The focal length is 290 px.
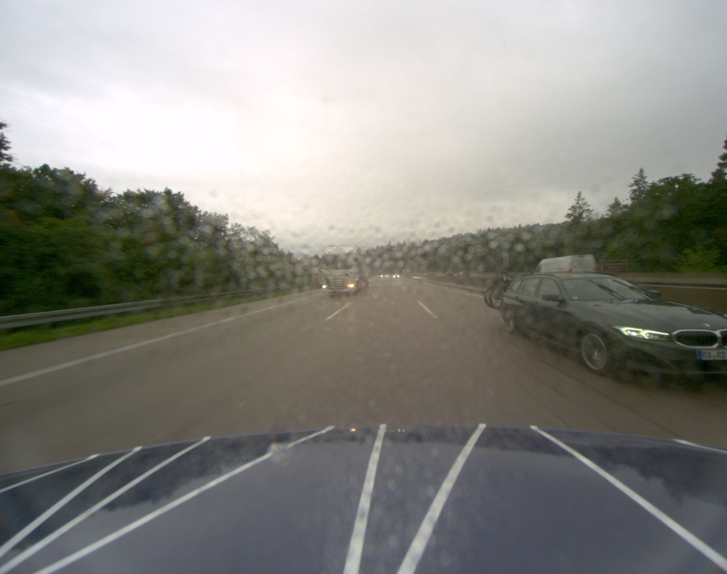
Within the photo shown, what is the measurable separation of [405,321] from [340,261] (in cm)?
1478

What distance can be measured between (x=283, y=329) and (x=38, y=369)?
5051 millimetres

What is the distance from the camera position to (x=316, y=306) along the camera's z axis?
1638cm

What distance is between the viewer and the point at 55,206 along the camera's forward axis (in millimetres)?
34124

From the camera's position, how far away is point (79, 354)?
7.44 m

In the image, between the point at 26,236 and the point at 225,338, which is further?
the point at 26,236

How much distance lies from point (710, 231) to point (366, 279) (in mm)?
71539

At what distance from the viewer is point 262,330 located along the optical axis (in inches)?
384

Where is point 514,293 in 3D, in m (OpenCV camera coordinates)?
(4.56, 0.21, 8.51)

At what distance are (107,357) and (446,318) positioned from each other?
9.33 metres

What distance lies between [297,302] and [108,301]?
9.03 meters

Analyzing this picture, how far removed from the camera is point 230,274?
2512cm

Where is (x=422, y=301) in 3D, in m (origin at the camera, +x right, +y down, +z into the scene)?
(3.34, 0.83, 16.20)

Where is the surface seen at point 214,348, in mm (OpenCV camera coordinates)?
(-3552, 1468, 7409)

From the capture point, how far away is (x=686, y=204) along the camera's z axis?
51.8 metres

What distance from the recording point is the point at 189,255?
20.1m

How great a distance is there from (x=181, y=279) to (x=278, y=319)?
411 inches

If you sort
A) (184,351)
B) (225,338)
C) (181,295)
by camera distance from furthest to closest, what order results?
(181,295) > (225,338) > (184,351)

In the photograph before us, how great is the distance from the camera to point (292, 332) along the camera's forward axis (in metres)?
9.07

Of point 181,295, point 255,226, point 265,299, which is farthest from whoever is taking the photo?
point 255,226

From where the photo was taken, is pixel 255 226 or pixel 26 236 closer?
pixel 26 236

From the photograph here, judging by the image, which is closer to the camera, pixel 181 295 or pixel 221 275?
pixel 181 295

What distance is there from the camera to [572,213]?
75465mm
